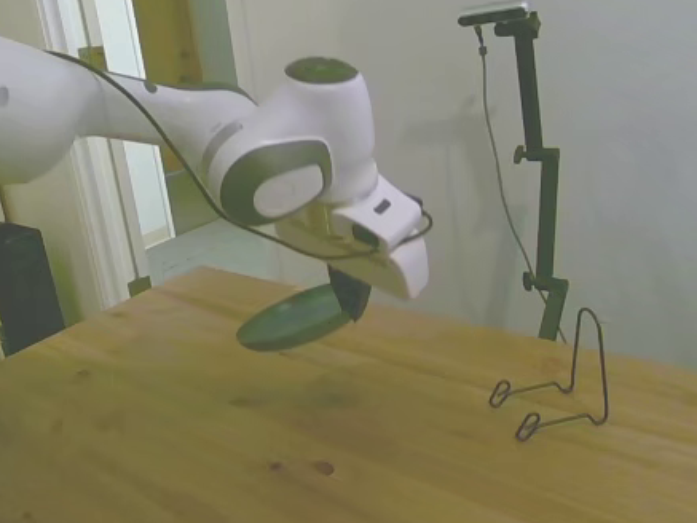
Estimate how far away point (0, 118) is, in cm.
41.2
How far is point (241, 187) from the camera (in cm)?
54.8
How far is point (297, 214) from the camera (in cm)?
71.9
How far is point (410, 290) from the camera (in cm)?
65.1
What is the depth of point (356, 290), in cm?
73.7
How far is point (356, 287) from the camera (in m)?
0.733
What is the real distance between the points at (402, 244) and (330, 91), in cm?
17.9
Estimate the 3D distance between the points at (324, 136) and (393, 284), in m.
0.192
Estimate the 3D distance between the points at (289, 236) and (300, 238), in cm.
2.0
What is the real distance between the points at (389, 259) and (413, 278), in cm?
3.7
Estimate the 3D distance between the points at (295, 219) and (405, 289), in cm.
15.6
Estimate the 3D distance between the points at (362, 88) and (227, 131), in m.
0.131
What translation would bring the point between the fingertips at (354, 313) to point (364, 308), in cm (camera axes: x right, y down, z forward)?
1.1, -0.7, -0.8
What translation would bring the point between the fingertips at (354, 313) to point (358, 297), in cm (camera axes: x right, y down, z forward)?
-0.1, -2.7, -4.6
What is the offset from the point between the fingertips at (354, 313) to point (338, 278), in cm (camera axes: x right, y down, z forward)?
-2.3, -4.9, -4.1
